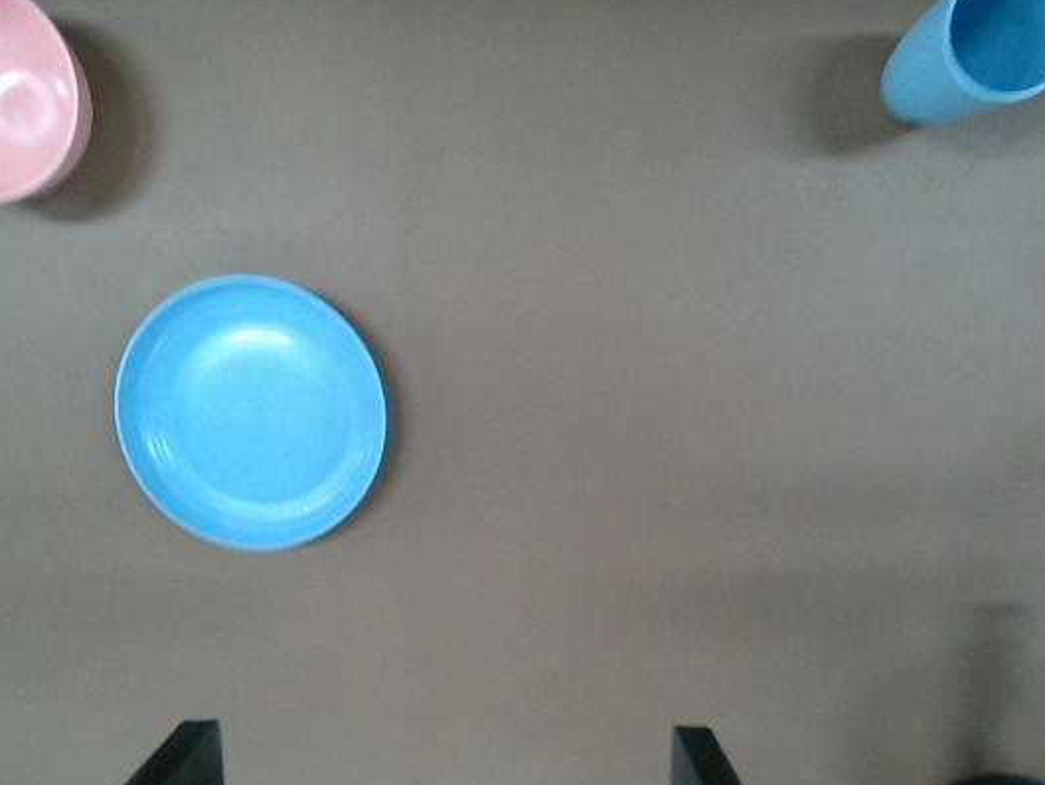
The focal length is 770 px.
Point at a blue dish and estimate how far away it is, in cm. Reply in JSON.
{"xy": [247, 392], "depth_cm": 56.7}
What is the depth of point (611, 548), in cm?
58.8
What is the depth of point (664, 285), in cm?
55.0
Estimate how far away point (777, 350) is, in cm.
55.7
